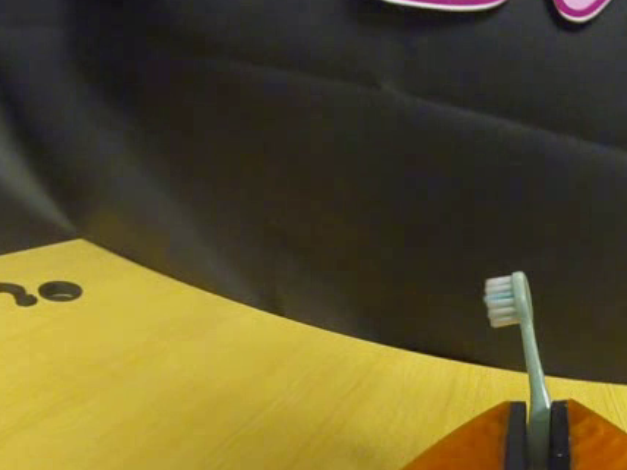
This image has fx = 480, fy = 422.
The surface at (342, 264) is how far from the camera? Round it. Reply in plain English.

The estimated depth of the surface at (342, 264) from the camera is 0.42 meters.

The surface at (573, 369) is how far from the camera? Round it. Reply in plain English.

The estimated depth of the surface at (573, 369) from the camera is 0.36 meters.

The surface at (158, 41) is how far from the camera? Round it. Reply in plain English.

The estimated depth of the surface at (158, 41) from the camera is 0.42 meters.

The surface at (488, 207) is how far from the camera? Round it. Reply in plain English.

The estimated depth of the surface at (488, 207) from the camera is 0.34 meters.

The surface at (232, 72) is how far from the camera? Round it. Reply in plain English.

The estimated depth of the surface at (232, 72) from the camera is 0.39 meters.

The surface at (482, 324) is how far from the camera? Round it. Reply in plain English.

The estimated depth of the surface at (482, 324) from the camera is 0.39 meters.

